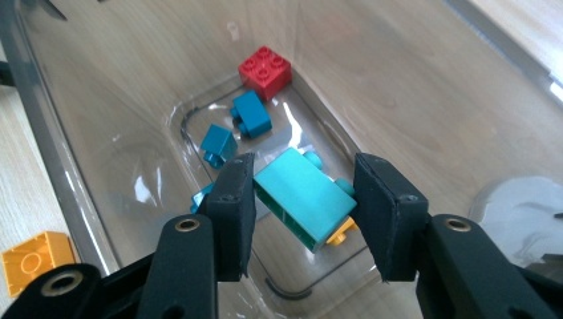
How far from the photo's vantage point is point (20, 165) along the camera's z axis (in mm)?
237

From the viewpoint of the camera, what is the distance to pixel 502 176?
8.72 inches

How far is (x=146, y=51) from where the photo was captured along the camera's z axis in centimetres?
27.0

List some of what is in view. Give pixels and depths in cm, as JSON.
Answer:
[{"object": "teal block", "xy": [302, 196], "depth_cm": 9.2}]

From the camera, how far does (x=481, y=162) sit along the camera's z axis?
0.225 meters

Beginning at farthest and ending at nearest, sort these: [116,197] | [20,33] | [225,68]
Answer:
[225,68] → [116,197] → [20,33]

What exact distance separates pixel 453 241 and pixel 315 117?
187 mm

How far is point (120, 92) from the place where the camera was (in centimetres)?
25.7

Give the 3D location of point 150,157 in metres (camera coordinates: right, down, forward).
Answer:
(-0.106, -0.001, 0.235)

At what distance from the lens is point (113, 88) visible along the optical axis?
0.259 m

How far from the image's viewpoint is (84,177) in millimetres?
97

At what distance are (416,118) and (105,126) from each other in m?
0.263

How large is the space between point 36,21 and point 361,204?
16.1cm

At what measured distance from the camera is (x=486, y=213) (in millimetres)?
201

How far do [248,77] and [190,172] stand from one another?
0.088m

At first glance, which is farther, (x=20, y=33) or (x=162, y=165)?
(x=162, y=165)

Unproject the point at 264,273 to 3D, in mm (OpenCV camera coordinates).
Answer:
(-11, 80, 203)

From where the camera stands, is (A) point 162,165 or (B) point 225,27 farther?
(B) point 225,27
